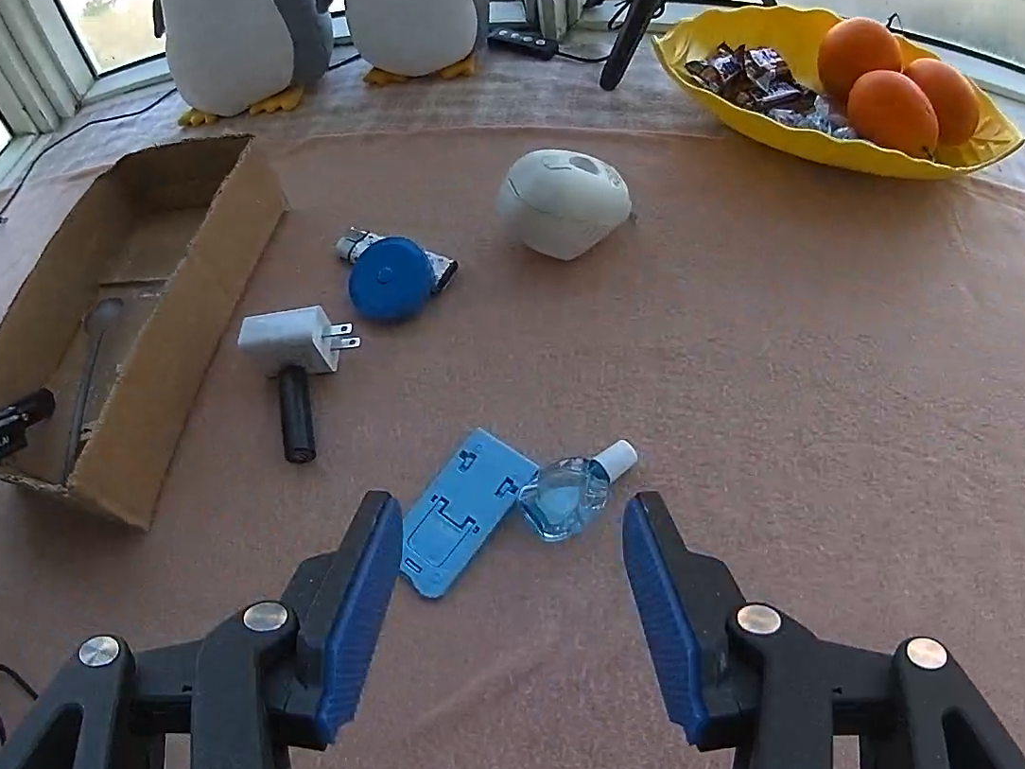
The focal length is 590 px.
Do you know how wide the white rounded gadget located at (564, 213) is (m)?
Maybe 0.068 m.
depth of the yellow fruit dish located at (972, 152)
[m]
0.315 m, roughly.
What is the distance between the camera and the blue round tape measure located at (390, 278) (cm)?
It's 31.5 cm away.
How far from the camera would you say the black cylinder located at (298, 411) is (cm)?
Around 28.1 cm.
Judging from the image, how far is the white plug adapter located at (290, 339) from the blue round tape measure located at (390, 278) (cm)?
It's about 6.6 cm.
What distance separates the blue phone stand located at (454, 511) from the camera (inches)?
The blue phone stand located at (454, 511) sits about 9.8 in away.
